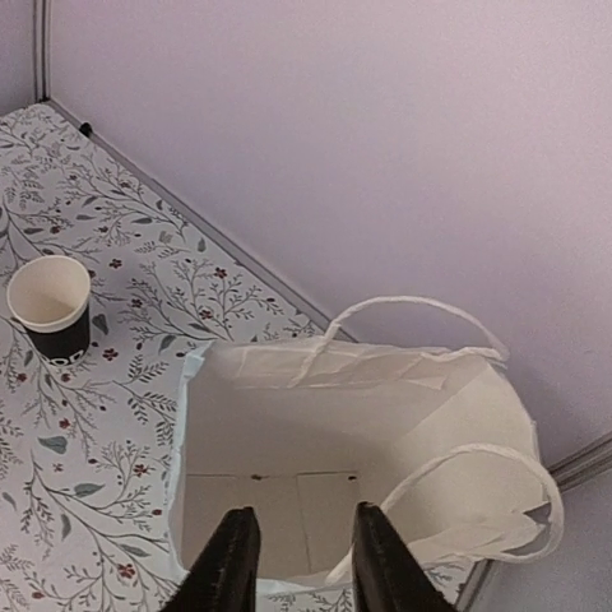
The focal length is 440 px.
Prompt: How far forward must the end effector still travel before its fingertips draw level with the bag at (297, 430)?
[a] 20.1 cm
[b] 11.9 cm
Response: [a] 20.1 cm

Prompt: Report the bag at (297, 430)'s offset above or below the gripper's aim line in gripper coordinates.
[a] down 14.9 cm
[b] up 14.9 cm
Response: [a] down 14.9 cm

